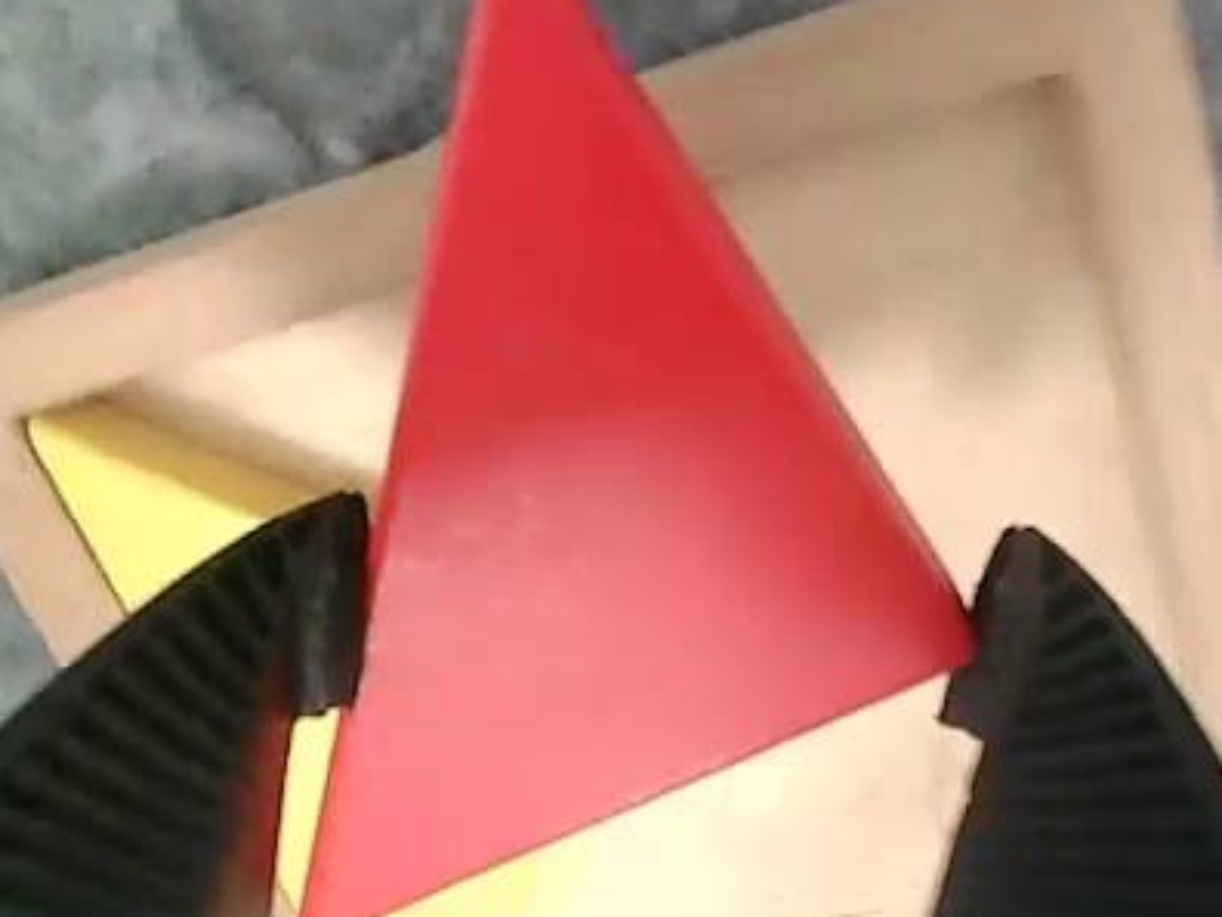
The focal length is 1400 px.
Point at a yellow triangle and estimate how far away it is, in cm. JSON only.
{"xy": [155, 504], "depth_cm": 14.2}
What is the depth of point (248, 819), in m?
0.09
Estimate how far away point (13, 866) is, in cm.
8.3
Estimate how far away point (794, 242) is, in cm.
13.4
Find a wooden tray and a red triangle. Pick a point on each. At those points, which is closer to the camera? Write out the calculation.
Wooden tray: at (958, 159), depth: about 12.8 cm
Red triangle: at (649, 560), depth: about 10.6 cm
Compare the depths: 10.6 < 12.8
Closer to the camera: red triangle
